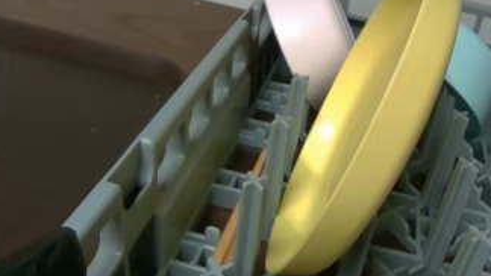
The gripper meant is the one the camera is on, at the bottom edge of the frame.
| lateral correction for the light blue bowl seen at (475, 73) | right |
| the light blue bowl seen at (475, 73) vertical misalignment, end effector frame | 6.7 centimetres down |
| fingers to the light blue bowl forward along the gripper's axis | 25.8 centimetres |
